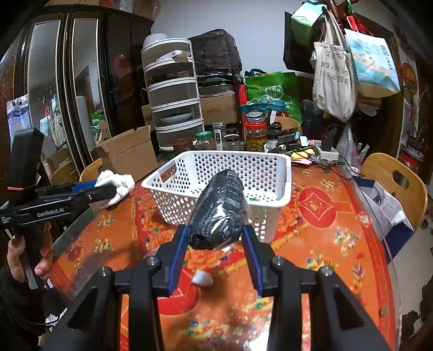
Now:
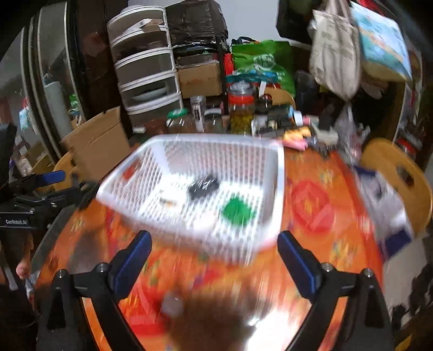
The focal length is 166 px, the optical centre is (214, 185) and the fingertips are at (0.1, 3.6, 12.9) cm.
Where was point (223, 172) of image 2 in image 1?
[243, 178]
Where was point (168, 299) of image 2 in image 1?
[198, 277]
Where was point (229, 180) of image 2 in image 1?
[248, 184]
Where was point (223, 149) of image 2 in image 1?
[243, 158]
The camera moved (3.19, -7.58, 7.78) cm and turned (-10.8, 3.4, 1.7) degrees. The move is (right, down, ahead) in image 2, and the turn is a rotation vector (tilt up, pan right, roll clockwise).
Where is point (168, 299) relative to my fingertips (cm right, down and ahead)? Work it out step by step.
Same point in image 1: (198, 277)
Lens distortion: too large to triangulate
Estimated depth ≈ 22.3 cm
Right of the camera ≈ -7.7 cm
Down from the camera ≈ 19.3 cm
Offset = (right, down, depth) − fingertips = (-7.7, 19.3, 22.3) − (0.1, 3.6, 12.9) = (-7.8, 15.7, 9.4) cm
Between the fingers? no
